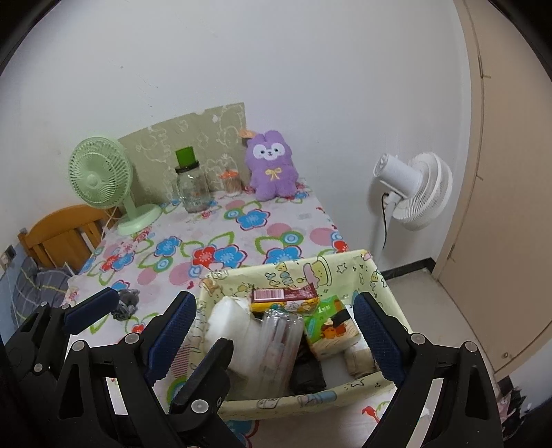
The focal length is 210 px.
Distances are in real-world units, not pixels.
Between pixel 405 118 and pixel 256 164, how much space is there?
61.6 cm

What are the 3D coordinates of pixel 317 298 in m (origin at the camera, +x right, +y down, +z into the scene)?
(0.046, 0.066, 0.215)

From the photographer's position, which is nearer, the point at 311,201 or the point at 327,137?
the point at 311,201

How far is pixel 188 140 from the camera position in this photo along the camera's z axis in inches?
23.51

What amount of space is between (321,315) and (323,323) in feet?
0.04

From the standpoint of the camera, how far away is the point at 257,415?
11.6 cm

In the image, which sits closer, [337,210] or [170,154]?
[170,154]

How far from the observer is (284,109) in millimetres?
584

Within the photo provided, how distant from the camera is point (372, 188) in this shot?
0.78m

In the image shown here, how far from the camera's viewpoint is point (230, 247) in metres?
0.43

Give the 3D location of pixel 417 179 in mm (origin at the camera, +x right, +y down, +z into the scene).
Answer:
(464, -183, 556)

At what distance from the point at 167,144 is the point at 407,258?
1322mm

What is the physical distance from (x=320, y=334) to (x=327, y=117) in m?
0.65

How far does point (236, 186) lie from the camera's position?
2.080ft

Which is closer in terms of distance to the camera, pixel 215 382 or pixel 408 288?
pixel 215 382

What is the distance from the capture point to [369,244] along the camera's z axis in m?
0.94

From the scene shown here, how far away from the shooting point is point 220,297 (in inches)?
9.54

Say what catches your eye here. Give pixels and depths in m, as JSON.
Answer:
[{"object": "yellow cartoon-print fabric basket", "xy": [311, 272], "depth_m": 0.242}, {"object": "purple plush bunny", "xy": [273, 165], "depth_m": 0.562}, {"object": "red-brown snack packet", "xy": [283, 295], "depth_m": 0.213}, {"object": "green tissue pack", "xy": [328, 327], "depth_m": 0.223}]
